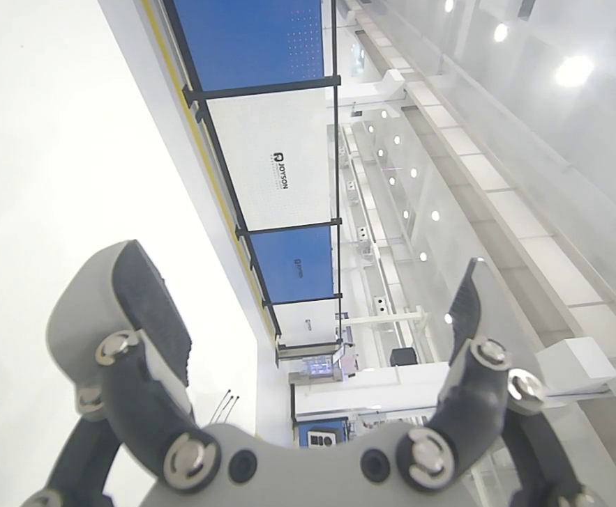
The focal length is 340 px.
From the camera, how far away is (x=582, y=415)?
8.955 feet

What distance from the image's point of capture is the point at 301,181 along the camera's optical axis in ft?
7.112

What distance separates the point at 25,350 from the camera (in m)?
0.227

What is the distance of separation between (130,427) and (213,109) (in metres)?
1.948

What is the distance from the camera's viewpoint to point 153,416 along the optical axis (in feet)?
0.232

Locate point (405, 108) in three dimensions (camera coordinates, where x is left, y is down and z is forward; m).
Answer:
(-1.624, -2.412, 5.315)

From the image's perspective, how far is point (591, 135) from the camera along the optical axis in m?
2.555

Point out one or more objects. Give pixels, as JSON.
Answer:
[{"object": "zip ties", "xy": [230, 398]}]

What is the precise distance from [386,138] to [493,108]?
2.543 meters

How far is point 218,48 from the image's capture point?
1.643 metres

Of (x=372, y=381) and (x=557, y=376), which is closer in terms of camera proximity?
(x=557, y=376)

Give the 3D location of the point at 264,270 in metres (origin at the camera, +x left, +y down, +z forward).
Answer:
(0.367, 0.143, 2.752)

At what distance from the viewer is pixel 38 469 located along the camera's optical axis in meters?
0.232

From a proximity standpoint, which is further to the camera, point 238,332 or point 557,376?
point 557,376

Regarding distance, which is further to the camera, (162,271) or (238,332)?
(238,332)

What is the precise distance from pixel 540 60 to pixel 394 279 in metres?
3.413

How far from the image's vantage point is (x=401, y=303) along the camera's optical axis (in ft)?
16.968

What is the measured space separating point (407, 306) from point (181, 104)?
440.5cm
